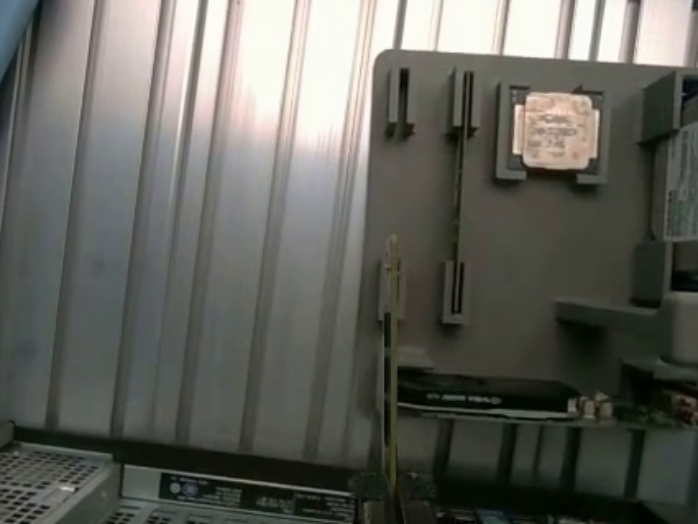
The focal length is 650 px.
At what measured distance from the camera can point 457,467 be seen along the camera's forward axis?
388mm

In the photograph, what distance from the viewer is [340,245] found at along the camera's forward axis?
39.0 centimetres

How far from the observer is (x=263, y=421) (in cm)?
38.5

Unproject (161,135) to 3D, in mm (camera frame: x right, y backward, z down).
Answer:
(-112, -393, -76)

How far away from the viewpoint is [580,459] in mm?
391

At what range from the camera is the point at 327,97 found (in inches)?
15.52

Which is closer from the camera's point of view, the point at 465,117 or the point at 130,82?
the point at 465,117

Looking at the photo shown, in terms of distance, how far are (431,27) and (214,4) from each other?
0.131m

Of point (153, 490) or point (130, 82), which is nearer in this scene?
point (153, 490)

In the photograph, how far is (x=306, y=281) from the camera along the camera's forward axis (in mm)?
389

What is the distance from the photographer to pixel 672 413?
0.327m

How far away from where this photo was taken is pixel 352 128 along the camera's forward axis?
1.291 ft

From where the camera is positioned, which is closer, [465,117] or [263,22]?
[465,117]

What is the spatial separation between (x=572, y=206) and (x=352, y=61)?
6.21 inches

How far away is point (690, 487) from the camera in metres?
0.392

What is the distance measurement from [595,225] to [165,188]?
0.258m

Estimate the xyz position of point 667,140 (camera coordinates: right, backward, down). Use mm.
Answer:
(182, -368, -69)

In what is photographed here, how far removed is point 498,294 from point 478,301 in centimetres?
1.2

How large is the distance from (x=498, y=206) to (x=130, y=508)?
27.3 cm

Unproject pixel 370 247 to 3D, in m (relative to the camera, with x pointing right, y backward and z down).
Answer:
(0.013, -0.384, -0.008)

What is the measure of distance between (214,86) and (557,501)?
32.2 centimetres
